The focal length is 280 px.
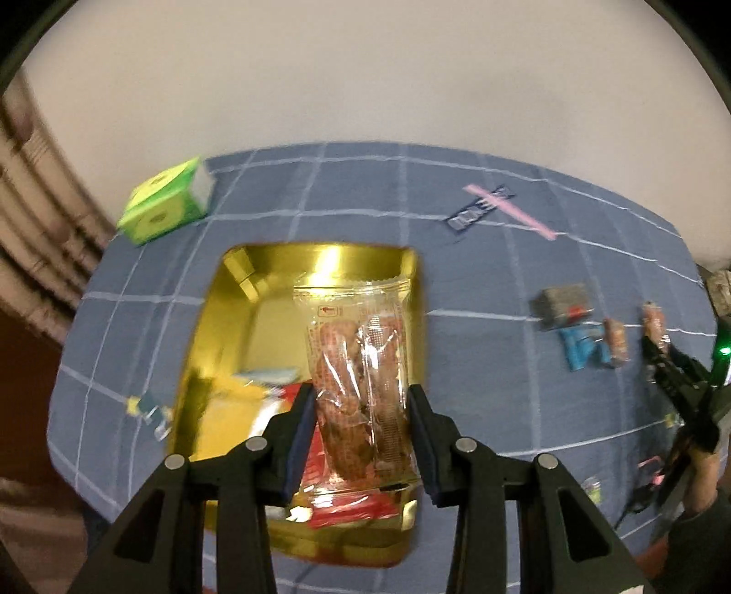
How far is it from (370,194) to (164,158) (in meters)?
0.465

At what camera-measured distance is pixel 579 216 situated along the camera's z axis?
0.306 m

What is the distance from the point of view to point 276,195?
33.8 centimetres

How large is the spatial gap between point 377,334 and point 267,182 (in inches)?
13.40

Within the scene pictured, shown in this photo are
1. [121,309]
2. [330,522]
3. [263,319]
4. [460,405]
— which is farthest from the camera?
[121,309]

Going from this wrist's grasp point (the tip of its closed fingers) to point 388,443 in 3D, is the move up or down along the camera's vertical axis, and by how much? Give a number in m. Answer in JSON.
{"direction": "down", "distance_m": 0.018}

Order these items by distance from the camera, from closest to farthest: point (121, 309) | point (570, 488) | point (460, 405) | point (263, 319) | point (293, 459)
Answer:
point (570, 488) → point (293, 459) → point (460, 405) → point (263, 319) → point (121, 309)

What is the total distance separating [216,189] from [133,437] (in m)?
0.358

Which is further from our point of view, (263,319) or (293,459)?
(263,319)

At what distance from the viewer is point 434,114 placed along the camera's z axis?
33.4 cm

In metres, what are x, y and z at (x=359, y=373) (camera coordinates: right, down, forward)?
(0.000, 0.024, 0.112)

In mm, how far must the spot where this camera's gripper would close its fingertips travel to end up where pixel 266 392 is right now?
99

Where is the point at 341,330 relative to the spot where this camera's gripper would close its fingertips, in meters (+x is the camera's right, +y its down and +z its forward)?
(-0.007, -0.028, -0.014)

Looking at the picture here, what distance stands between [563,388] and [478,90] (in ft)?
1.318

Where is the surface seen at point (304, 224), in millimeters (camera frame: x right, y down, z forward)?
(-64, -105, 309)

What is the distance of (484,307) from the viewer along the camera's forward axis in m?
0.249

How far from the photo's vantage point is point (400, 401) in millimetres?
110

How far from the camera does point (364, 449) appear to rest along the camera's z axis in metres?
0.106

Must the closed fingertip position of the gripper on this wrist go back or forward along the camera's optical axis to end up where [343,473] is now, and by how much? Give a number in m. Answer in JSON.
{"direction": "back", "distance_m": 0.026}

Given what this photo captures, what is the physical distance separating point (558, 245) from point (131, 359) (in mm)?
531

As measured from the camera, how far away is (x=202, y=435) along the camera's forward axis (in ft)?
0.562

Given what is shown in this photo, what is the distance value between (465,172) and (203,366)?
0.398 meters

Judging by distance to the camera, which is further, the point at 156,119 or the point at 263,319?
the point at 156,119

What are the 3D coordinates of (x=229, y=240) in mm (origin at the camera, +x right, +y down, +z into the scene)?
(-158, -90, 306)

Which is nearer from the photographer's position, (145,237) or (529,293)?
(529,293)

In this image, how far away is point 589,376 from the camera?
0.679 ft

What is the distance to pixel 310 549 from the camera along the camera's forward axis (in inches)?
6.25
